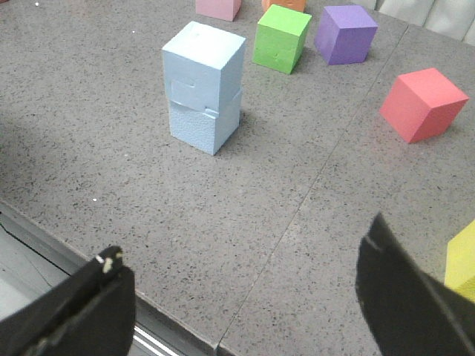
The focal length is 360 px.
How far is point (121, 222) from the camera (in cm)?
35.4
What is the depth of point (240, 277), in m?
0.330
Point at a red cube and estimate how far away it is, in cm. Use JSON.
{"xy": [423, 103], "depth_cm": 42.5}
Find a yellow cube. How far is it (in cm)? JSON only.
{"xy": [461, 248], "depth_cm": 34.1}
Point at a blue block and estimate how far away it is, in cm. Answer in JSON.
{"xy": [203, 57], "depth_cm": 33.6}
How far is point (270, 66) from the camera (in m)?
0.529
